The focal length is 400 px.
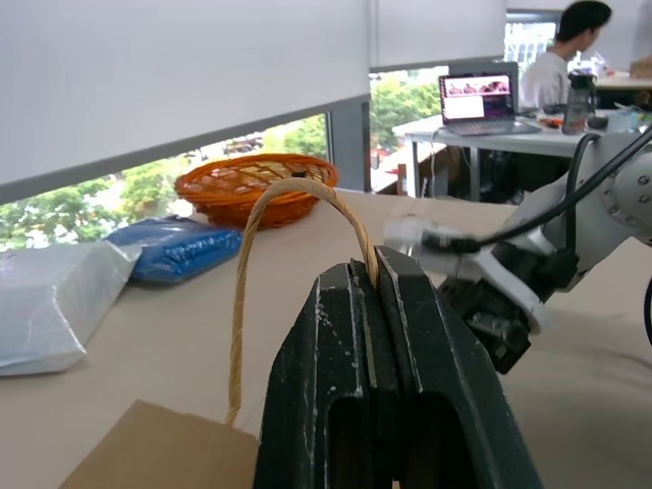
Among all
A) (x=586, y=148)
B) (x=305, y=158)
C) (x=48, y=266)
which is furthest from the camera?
(x=305, y=158)

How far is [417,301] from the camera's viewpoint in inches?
2.76

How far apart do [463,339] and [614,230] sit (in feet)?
0.802

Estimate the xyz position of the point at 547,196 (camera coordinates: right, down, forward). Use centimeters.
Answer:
(15.1, -3.5, 27.4)

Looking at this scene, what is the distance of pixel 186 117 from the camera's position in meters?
0.820

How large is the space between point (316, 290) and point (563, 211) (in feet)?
0.762

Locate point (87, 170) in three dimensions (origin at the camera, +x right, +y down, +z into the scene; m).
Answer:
(-0.412, -0.132, 0.688)

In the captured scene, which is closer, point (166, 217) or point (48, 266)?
point (48, 266)

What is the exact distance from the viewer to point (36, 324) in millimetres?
360

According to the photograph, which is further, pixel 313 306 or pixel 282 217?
pixel 282 217

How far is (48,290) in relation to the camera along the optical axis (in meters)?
0.367

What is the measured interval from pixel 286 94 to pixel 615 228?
0.917 metres

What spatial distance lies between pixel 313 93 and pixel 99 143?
603mm

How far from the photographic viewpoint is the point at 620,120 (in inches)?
47.50

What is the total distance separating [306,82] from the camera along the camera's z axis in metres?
1.081

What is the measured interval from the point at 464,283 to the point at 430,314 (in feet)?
0.687

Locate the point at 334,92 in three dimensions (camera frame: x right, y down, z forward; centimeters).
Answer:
(2.4, -46.0, 119.3)

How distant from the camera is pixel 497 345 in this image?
0.814ft

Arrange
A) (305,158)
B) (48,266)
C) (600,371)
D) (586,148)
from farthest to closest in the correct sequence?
1. (305,158)
2. (48,266)
3. (600,371)
4. (586,148)

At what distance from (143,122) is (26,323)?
501 mm

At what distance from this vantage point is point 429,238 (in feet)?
0.830

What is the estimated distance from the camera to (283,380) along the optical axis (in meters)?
0.062

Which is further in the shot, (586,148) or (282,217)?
(282,217)
